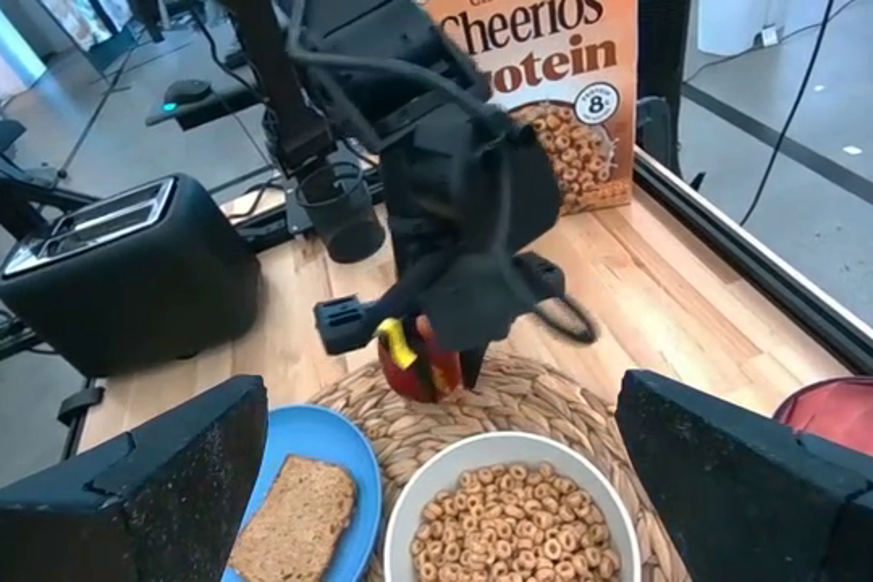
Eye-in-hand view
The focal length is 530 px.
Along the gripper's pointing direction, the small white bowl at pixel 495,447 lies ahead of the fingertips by 0.21 metres.
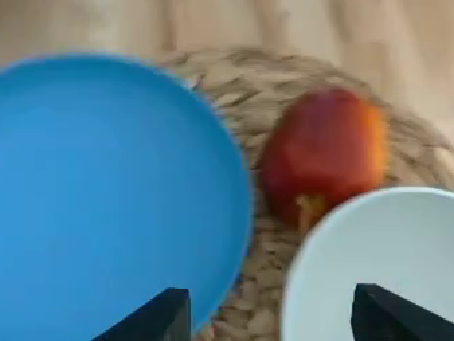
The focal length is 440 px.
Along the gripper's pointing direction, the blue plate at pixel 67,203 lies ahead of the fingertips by 0.16 metres.
